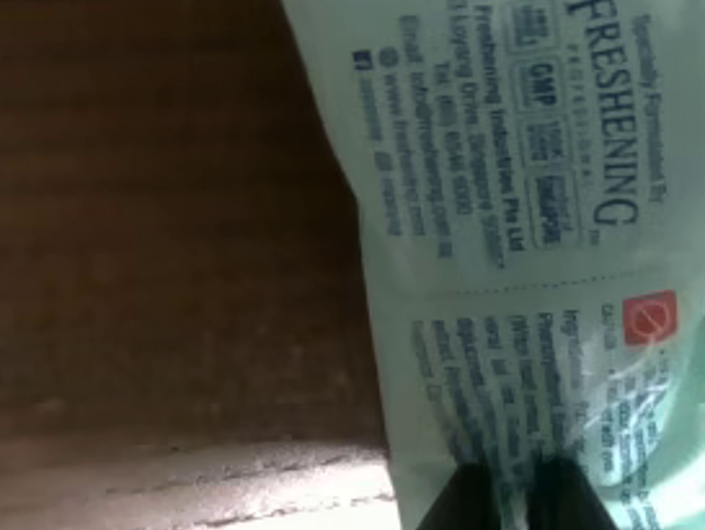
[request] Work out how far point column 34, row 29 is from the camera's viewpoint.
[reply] Approx. 84 mm
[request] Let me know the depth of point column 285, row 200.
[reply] Approx. 93 mm
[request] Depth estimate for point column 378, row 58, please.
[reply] Approx. 78 mm
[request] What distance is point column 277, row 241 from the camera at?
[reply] Approx. 94 mm
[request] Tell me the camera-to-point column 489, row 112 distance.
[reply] Approx. 79 mm
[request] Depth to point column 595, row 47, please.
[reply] Approx. 76 mm
